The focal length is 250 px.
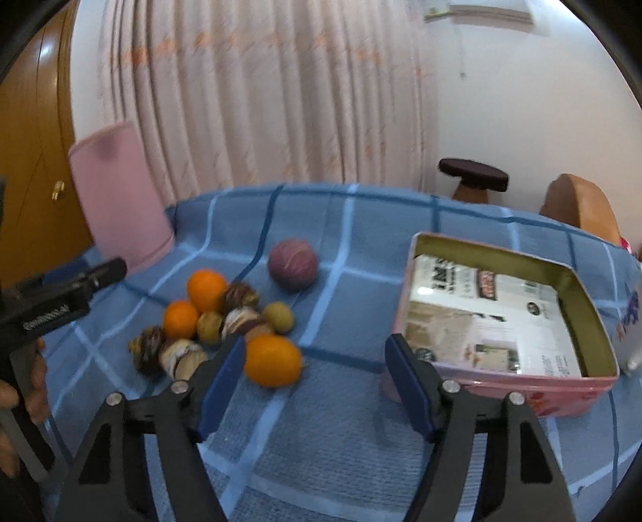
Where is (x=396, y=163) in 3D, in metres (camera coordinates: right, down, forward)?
(0.661, -0.888, 1.747)

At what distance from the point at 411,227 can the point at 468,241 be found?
0.072 metres

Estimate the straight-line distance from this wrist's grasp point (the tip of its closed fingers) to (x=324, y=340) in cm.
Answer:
6.3

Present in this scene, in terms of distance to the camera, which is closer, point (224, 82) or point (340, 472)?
point (340, 472)

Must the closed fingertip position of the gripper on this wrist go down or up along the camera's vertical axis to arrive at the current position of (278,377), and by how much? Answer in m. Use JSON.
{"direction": "down", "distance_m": 0.029}

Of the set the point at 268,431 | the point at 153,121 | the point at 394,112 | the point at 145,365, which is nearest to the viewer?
the point at 268,431

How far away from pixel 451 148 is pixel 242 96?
2.036m

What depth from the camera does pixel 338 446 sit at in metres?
0.120

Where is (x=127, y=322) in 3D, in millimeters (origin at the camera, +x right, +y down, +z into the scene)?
(-213, 54, 218)

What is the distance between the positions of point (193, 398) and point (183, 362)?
92 millimetres

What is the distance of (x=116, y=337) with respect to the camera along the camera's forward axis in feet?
0.649

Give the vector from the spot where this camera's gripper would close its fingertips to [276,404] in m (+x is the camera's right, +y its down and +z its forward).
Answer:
(-0.026, 0.050, 0.017)

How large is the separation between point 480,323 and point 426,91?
7.690 feet

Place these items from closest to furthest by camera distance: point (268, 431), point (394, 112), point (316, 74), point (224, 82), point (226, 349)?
point (226, 349) → point (268, 431) → point (224, 82) → point (316, 74) → point (394, 112)

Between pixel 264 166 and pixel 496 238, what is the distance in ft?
3.634

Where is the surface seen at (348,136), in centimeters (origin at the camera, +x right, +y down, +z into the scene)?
(20.1, -80.4, 126.5)

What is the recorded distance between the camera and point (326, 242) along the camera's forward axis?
287 millimetres

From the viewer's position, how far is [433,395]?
0.222ft

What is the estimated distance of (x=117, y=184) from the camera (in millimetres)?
244

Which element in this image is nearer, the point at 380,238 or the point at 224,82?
the point at 380,238

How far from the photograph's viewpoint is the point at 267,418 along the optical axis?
13.8cm

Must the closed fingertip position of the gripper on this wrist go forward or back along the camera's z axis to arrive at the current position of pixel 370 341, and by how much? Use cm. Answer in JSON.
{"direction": "forward", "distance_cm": 5.6}

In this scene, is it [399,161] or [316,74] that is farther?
[399,161]

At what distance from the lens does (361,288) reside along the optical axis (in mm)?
235

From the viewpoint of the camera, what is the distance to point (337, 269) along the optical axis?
10.10 inches

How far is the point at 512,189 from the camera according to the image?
5.419 ft

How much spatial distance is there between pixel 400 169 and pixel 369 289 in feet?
6.338
